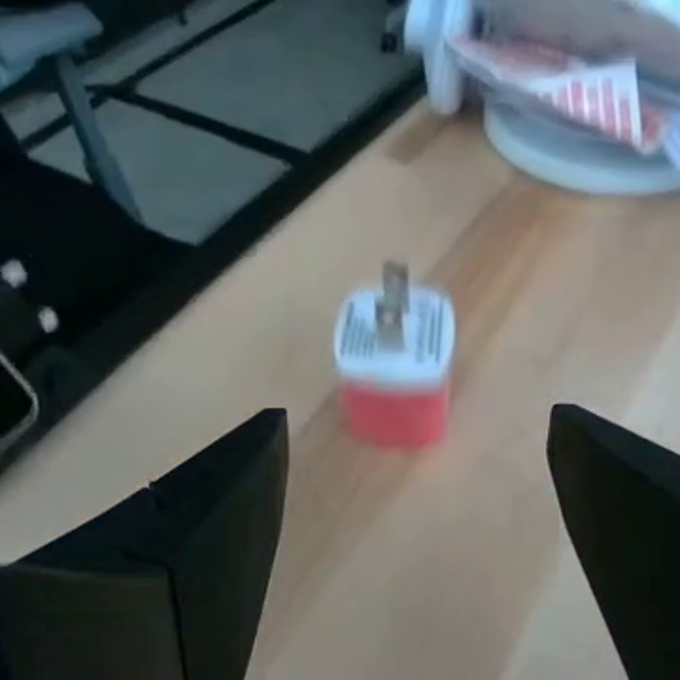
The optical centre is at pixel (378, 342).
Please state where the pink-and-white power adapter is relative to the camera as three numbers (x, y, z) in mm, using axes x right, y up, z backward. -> (4, -2, -151)
